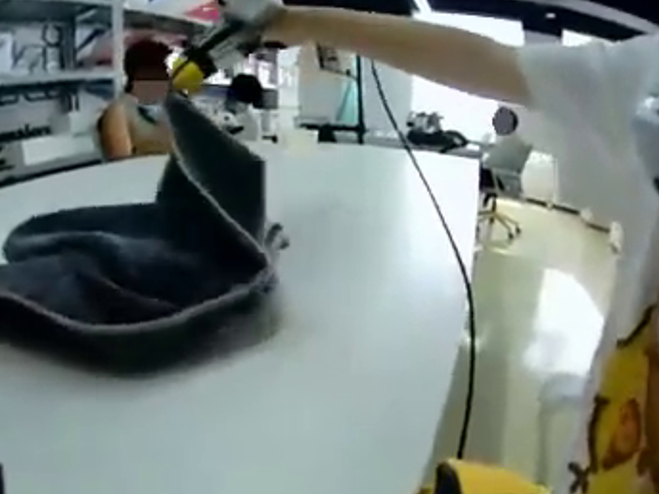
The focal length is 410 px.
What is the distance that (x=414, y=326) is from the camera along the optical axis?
0.996 feet

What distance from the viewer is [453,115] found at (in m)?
5.78

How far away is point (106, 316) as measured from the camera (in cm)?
24.4

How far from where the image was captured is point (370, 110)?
18.496 ft

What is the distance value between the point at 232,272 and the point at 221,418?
0.483ft

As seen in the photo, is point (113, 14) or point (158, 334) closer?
point (158, 334)

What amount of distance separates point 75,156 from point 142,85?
42.13 inches

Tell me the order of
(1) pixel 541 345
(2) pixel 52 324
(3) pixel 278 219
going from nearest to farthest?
1. (2) pixel 52 324
2. (3) pixel 278 219
3. (1) pixel 541 345

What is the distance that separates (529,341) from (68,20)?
424.9cm

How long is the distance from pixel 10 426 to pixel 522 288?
3.02 metres

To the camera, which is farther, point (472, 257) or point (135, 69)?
point (135, 69)

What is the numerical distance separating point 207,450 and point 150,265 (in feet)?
0.57

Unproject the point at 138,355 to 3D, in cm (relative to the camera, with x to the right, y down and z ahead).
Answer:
(-12.1, 6.9, 23.1)

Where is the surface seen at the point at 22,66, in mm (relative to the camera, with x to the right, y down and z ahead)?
(-2423, -1628, 2389)

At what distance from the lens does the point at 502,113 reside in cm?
399.8

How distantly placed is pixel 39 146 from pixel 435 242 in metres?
2.58

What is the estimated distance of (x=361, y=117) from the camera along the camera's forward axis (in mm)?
2508

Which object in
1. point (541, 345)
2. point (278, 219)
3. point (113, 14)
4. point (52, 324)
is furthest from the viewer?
point (113, 14)

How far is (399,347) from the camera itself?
27.3 centimetres

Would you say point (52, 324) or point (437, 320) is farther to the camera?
point (437, 320)

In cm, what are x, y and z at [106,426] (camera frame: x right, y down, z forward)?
(-11.2, 9.2, 16.9)

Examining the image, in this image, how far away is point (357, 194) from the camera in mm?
796

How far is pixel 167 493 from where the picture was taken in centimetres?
13.9
